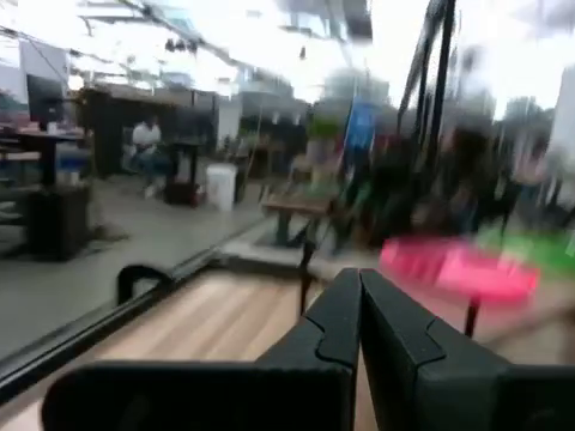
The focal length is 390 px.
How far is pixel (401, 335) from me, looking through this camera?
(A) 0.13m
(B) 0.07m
(B) 0.07m
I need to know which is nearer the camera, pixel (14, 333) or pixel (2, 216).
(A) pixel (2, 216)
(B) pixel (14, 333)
(B) pixel (14, 333)
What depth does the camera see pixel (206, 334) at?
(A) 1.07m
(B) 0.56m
(B) 0.56m
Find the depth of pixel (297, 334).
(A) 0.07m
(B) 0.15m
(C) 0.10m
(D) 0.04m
(A) 0.07m
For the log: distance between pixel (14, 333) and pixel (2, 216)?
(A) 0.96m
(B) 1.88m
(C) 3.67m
(B) 1.88m
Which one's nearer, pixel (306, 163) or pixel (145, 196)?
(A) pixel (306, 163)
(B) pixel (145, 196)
(A) pixel (306, 163)
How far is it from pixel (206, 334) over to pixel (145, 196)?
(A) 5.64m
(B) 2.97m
(A) 5.64m
